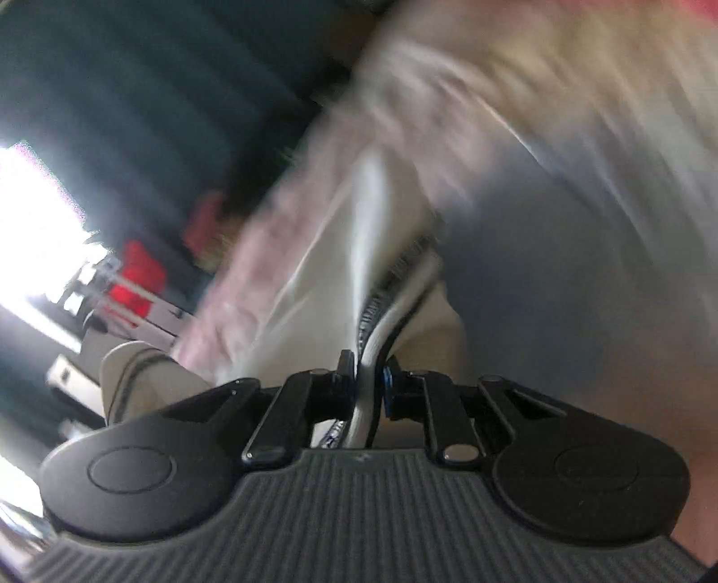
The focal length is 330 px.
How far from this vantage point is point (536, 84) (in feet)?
0.962

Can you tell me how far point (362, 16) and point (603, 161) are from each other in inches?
53.79

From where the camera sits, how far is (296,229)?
0.435 m

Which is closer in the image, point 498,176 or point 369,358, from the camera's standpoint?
point 369,358

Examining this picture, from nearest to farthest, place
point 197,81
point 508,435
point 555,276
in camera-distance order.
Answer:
point 508,435
point 555,276
point 197,81

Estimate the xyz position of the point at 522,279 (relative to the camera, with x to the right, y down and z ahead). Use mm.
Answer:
(104, -2, 205)

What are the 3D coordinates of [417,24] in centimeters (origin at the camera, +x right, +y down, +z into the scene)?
(9.2, -45.9, 46.3)

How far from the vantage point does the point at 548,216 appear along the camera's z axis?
215 mm

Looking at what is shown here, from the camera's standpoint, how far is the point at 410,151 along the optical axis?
36.6 centimetres

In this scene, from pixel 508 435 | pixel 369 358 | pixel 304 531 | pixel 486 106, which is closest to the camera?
pixel 304 531

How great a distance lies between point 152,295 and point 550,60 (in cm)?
129.3

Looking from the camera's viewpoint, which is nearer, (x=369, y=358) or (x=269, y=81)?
(x=369, y=358)

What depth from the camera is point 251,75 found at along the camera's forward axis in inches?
48.73

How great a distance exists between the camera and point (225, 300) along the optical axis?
47.3 cm

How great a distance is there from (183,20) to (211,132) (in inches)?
23.46

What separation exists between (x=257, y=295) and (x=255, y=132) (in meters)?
1.208

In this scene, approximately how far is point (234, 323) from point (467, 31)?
22.21 inches

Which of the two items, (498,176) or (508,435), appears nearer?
(508,435)

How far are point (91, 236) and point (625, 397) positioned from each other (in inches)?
69.72

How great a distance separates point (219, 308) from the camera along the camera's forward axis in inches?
18.90

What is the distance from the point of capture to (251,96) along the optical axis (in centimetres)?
127.7

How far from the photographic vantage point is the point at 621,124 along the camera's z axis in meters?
0.208

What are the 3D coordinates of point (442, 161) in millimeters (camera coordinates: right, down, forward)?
(80, -126, 328)
